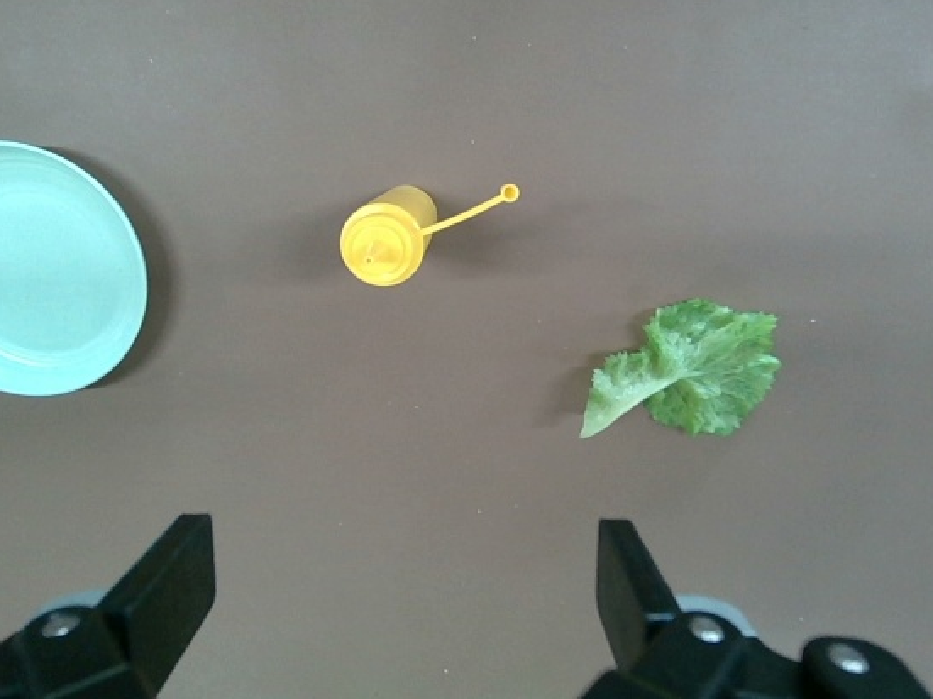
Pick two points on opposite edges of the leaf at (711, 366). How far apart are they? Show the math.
Actual span ≈ 14.5 cm
Edge pixels: (597, 369), (779, 365)
Span in pixels = √((779 - 597)² + (369 - 365)²) = 182 px
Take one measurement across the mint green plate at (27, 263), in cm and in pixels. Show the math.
Actual span ≈ 19.5 cm
Edge pixels: (27, 146), (27, 395)
Span in pixels = 395 - 146 = 249 px
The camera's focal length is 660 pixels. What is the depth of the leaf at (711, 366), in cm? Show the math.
Depth = focal length × actual span / span in pixels = 660 × 14.5 / 182 = 52.6 cm
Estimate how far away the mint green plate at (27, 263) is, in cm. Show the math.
Depth = focal length × actual span / span in pixels = 660 × 19.5 / 249 = 51.7 cm
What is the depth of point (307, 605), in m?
0.59
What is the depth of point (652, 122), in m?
0.48
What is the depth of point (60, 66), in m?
0.48
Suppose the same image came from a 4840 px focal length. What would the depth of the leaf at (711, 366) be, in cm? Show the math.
Depth = focal length × actual span / span in pixels = 4840 × 14.5 / 182 = 385.6 cm
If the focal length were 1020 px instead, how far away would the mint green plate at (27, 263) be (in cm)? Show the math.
Depth = focal length × actual span / span in pixels = 1020 × 19.5 / 249 = 79.9 cm
